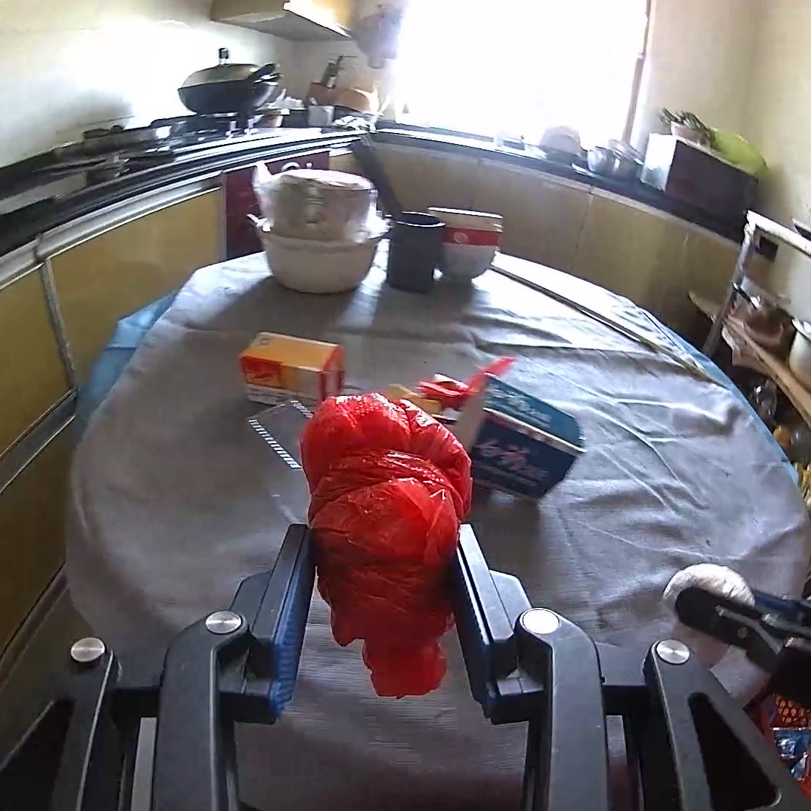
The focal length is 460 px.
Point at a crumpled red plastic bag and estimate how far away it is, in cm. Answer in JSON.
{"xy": [388, 506], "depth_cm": 10.6}
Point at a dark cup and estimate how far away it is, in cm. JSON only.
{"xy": [413, 251], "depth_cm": 60.5}
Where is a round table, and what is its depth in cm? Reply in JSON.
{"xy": [672, 447], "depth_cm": 41.1}
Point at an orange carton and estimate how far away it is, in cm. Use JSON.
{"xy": [292, 365], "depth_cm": 36.8}
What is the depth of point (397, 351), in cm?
49.4
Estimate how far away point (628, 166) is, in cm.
151.3
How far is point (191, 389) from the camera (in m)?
0.404
